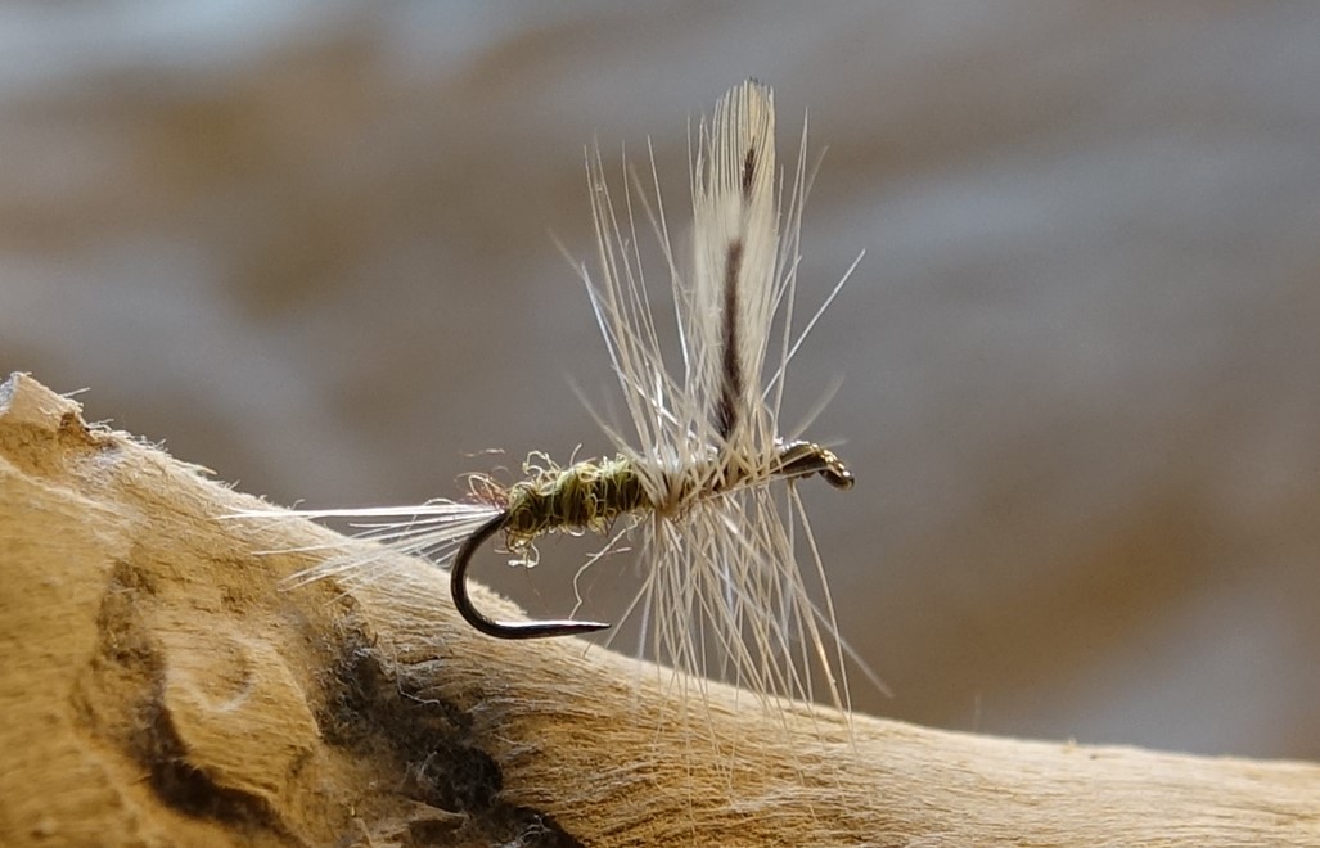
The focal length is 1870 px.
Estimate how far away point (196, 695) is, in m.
0.05
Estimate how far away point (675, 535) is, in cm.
5.4
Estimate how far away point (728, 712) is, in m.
0.06
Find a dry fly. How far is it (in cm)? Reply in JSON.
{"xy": [681, 440], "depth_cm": 5.3}
